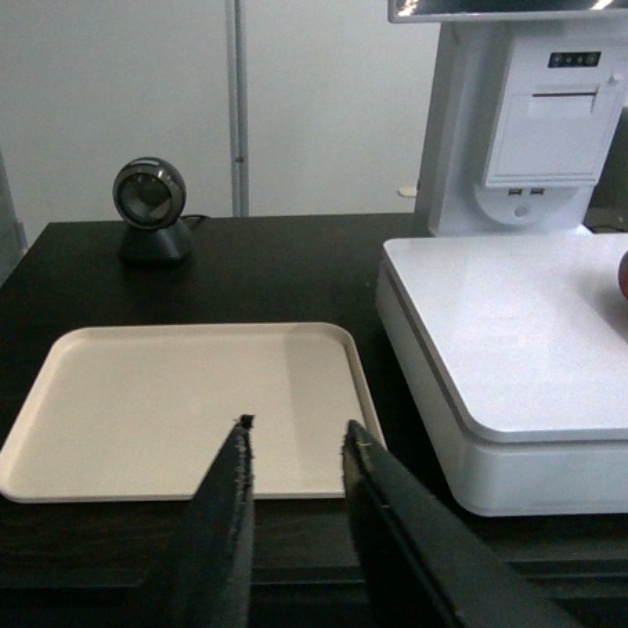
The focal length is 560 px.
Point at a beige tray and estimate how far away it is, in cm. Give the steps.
Location: (129, 412)
Endpoints: (18, 415), (374, 409)
Size in the image = sqrt((374 - 18)^2 + (415 - 409)^2) = 356 px
Physical size ≈ 30.1 cm
Depth = focal length * physical size / size in the image = 560 * 30.1 / 356 = 47.3 cm
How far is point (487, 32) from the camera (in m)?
0.537
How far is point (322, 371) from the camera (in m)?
0.526
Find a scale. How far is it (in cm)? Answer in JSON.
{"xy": [511, 192], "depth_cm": 61.0}
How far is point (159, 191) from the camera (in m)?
0.689
